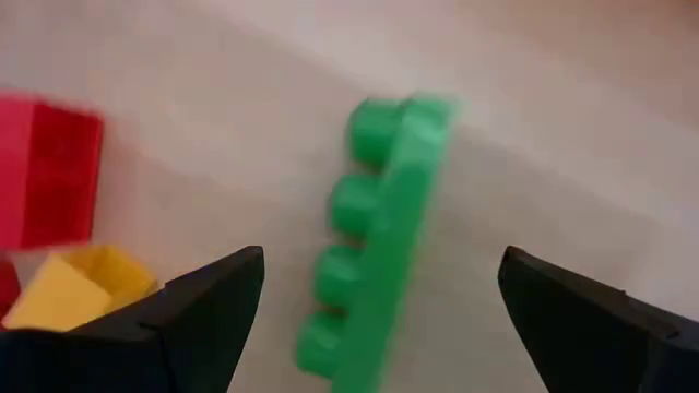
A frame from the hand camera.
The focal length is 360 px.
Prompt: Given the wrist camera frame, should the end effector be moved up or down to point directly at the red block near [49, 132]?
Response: Up from the camera's view.

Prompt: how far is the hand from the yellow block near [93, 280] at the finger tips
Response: It's 14.7 centimeters.

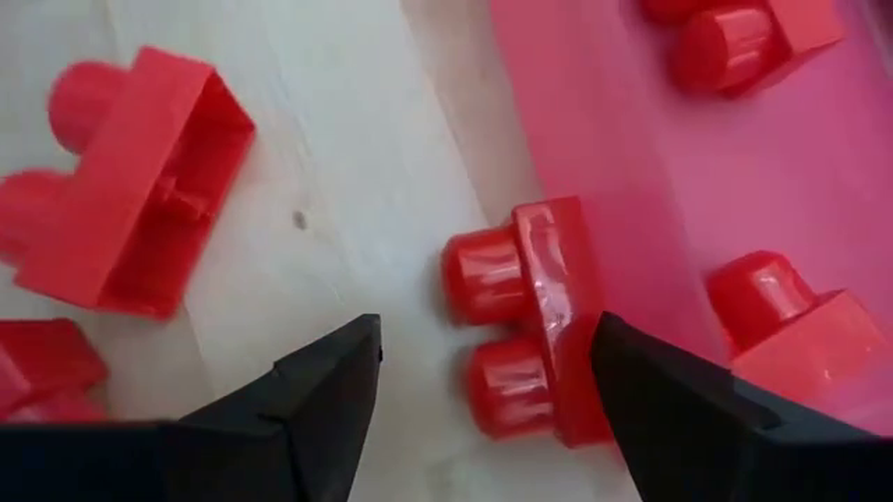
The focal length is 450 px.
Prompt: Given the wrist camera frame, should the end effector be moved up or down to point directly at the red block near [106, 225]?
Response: Up from the camera's view.

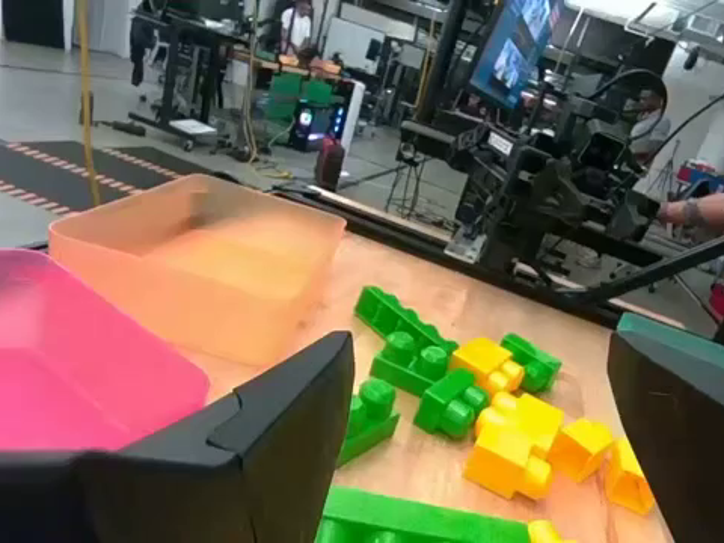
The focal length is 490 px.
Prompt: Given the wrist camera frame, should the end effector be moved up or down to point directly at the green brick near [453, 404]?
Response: Down from the camera's view.

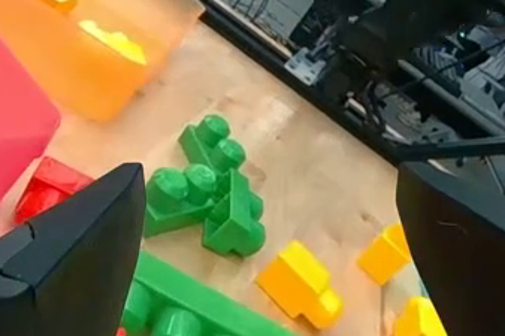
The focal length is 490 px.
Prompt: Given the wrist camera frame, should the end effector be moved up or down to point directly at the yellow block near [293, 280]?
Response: Down from the camera's view.

